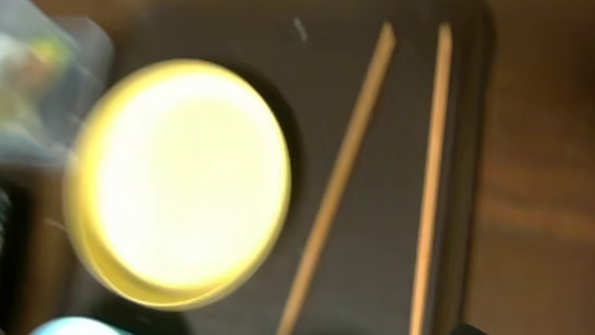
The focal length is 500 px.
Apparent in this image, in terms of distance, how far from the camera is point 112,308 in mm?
371

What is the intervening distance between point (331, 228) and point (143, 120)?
0.179m

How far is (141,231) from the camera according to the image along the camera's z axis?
14.91 inches

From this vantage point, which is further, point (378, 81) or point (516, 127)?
point (378, 81)

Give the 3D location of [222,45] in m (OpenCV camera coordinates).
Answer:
(-0.061, -0.098, 0.399)

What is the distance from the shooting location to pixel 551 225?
0.316 m

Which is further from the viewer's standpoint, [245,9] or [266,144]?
[245,9]

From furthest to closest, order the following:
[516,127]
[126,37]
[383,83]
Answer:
[126,37] → [383,83] → [516,127]

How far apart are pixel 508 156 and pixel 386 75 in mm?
94

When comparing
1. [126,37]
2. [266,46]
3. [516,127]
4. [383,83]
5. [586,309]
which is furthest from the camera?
[126,37]

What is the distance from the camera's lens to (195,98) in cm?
39.0

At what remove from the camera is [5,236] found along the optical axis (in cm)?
40.9

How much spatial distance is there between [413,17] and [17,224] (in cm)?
36.4

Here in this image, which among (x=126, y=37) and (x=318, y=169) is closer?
(x=318, y=169)

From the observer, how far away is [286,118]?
371 millimetres

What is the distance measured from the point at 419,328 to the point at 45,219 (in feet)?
1.031

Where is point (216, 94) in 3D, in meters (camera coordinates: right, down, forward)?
(-0.064, -0.057, 0.383)

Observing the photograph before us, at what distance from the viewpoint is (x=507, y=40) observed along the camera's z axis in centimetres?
34.7

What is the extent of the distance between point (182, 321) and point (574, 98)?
294 millimetres

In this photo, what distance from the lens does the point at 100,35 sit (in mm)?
429

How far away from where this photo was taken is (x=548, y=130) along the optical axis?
1.077 ft

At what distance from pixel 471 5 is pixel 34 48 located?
1.085ft

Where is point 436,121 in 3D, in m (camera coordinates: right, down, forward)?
(0.088, -0.029, 0.341)
